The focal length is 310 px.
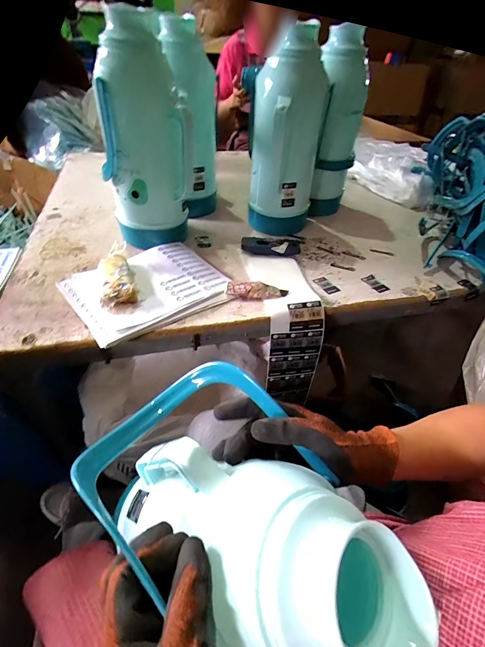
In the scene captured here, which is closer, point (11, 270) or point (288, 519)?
point (288, 519)

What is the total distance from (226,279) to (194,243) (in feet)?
0.632

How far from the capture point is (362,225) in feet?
2.721

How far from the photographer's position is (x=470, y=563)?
0.619 ft

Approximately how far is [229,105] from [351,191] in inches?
33.30

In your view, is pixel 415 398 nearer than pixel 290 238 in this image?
No

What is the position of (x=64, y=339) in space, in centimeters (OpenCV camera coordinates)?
(-27.9, 2.4, 47.9)

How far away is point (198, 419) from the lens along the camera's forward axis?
496 millimetres

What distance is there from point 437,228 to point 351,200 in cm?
36.8

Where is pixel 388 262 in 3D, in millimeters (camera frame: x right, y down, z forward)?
(341, -143, 715)

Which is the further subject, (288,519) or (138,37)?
(138,37)

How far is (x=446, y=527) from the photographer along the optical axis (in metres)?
0.245

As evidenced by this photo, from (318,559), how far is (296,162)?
802 mm

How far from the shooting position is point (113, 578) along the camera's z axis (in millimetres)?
200

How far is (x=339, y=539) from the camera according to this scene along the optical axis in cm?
19.0

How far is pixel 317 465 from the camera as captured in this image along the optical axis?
29.7 cm

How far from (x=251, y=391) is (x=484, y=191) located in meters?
0.625

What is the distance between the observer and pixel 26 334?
487 mm

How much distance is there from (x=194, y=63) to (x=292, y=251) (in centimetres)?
45.0

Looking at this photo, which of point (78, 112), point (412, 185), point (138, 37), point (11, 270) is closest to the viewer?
point (138, 37)

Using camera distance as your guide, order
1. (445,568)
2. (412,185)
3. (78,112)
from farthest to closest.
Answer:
(78,112) → (412,185) → (445,568)

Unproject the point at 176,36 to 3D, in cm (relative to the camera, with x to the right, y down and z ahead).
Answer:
(-13.6, -59.3, 63.1)

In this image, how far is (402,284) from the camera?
2.103ft
